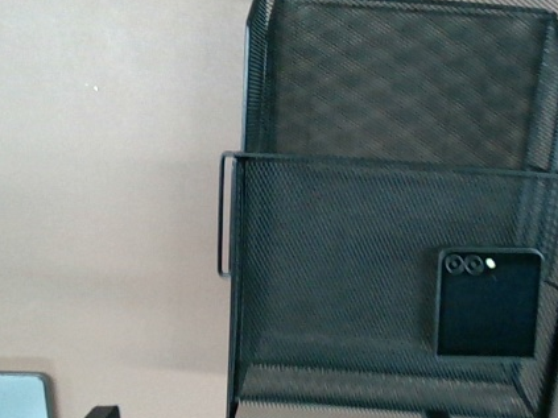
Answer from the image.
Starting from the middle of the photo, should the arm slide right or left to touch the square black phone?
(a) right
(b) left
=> (a)
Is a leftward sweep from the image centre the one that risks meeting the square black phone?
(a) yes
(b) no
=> (b)
